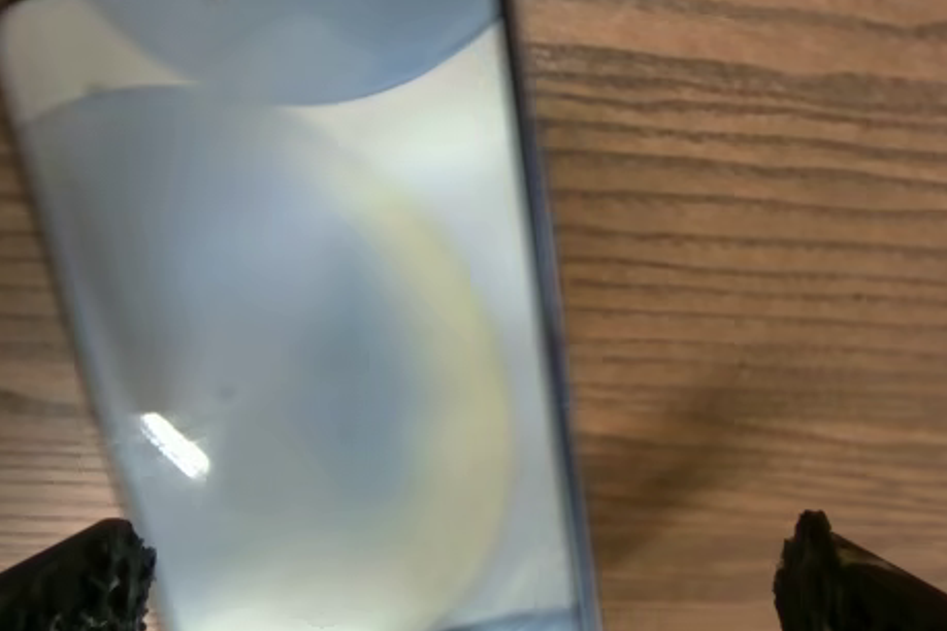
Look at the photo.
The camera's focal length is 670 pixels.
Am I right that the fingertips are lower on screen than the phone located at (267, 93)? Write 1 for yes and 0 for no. 1
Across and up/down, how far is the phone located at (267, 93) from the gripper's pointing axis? 3.9 centimetres left and 5.5 centimetres up
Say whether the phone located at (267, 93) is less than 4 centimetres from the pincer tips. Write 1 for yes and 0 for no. 0
